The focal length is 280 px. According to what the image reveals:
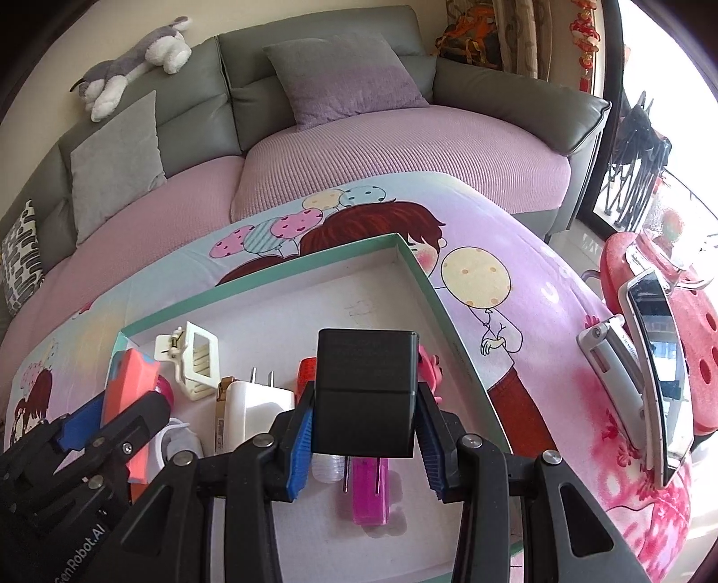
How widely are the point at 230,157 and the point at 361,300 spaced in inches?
31.21

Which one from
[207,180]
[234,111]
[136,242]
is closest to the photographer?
[136,242]

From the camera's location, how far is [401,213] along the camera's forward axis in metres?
0.27

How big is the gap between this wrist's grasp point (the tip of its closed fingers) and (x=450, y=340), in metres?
0.07

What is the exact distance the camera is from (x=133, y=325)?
198 mm

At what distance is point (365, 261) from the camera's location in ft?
0.72

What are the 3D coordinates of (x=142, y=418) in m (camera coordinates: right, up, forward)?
(-0.098, -0.045, 0.087)

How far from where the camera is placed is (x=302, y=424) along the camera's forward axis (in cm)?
8.8

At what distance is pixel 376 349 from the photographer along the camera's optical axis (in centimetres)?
10.5

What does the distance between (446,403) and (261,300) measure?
0.541ft

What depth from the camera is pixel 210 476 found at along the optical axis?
6.3cm

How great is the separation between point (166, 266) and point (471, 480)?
1.287ft

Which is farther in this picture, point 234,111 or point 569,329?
point 234,111

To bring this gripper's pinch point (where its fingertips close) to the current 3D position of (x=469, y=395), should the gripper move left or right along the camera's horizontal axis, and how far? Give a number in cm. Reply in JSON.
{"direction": "right", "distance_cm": 6.1}

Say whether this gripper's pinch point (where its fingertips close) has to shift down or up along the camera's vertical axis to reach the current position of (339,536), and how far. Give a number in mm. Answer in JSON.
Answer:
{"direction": "down", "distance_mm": 87}

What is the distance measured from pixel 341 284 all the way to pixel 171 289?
0.21 metres

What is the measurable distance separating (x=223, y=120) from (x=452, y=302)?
36.23 inches

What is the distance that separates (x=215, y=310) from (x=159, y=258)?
8.61 inches

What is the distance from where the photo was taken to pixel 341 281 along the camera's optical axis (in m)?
0.22

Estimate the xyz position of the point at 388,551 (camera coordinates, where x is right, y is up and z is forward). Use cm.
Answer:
(1.4, -12.9, 11.1)

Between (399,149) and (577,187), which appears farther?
(577,187)

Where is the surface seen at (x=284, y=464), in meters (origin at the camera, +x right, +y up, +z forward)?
(-0.023, -0.043, 0.070)

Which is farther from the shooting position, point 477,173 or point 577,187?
point 577,187

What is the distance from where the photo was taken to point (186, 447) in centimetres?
14.4

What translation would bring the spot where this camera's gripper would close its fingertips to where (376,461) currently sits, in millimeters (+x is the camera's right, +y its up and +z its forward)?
(6, -42, 6)

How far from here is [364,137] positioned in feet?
1.52

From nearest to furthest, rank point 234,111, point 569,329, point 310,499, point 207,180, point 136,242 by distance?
point 310,499
point 569,329
point 136,242
point 207,180
point 234,111
